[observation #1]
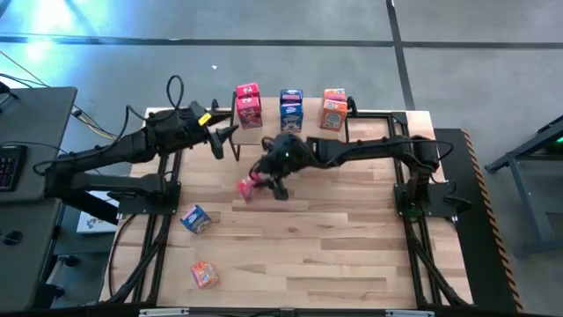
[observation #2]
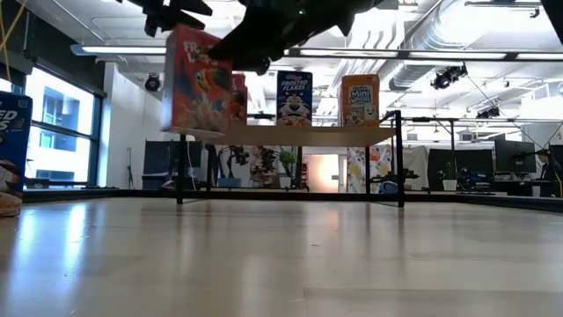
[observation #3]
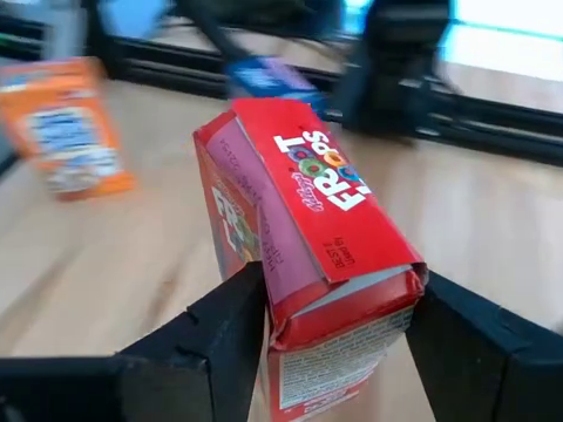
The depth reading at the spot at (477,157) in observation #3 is 419mm.
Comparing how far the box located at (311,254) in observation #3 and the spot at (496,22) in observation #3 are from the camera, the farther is the spot at (496,22) in observation #3.
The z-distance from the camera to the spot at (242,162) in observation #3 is 99mm.
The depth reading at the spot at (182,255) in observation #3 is 344mm.
